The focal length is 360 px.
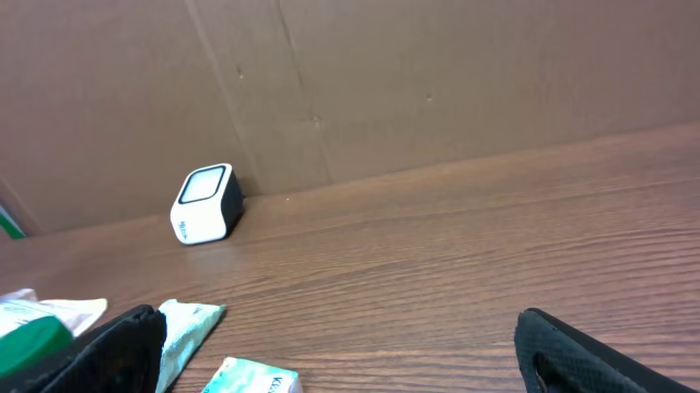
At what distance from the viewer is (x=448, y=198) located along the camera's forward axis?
1.650 ft

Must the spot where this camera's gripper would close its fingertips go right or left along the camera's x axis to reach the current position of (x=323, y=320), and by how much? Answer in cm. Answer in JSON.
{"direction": "left", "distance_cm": 2.3}

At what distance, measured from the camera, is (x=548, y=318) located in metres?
0.083

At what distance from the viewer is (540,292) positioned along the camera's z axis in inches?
12.45

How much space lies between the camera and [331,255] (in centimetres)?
45.2

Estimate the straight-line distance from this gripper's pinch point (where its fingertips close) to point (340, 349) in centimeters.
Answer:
24.5

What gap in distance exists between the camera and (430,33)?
52.1 cm

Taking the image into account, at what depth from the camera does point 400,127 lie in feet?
1.950

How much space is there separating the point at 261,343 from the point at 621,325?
0.308 metres

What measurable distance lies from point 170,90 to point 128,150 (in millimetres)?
173

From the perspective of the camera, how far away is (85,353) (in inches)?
2.68

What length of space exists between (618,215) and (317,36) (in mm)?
464

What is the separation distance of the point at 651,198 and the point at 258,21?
57.3 cm

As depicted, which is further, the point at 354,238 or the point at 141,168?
the point at 141,168

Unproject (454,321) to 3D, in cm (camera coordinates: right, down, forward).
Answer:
(9.5, 11.2, 31.2)

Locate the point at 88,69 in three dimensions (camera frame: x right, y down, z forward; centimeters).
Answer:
(-46.9, -22.8, 63.6)

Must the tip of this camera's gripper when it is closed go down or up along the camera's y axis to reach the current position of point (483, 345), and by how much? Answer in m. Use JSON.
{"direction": "down", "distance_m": 0.087}

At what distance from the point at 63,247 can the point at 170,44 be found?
0.479m

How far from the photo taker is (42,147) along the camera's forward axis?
0.739 metres

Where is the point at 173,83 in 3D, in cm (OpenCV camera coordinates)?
(-30.6, -19.7, 62.2)

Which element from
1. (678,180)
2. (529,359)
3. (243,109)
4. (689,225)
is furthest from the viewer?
(243,109)

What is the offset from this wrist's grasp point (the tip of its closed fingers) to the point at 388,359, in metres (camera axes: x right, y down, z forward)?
(0.035, 0.103, 0.200)

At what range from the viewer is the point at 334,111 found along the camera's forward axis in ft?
1.969

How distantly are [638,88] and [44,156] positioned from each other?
1.098 metres

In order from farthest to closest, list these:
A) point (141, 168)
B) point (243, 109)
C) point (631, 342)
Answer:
point (141, 168), point (243, 109), point (631, 342)

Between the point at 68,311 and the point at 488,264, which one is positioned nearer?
the point at 488,264

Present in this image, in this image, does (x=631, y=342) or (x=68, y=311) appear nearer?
(x=631, y=342)
